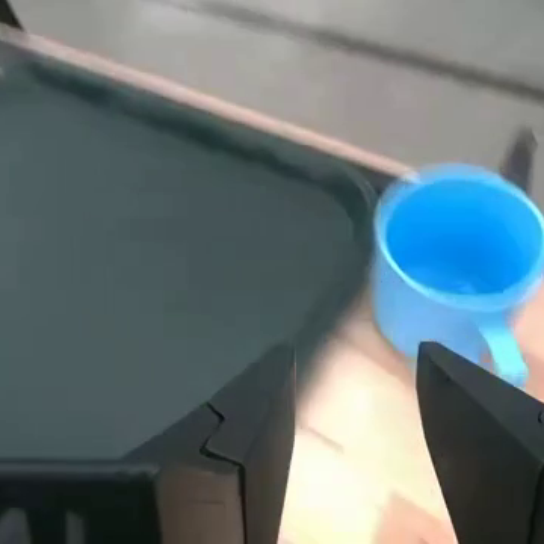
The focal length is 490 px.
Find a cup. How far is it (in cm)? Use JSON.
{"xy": [460, 257], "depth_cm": 31.7}
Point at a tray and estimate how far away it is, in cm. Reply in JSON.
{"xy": [52, 257], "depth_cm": 36.0}
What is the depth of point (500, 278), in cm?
29.8
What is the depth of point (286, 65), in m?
1.805
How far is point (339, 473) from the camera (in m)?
0.269
